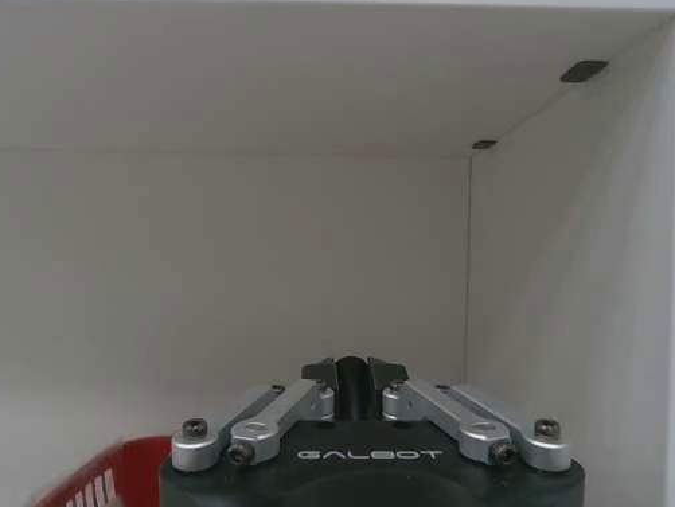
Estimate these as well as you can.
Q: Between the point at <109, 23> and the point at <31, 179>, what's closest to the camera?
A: The point at <109, 23> is closest.
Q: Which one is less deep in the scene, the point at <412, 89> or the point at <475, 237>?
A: The point at <412, 89>.
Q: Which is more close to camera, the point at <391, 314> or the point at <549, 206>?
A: The point at <549, 206>.
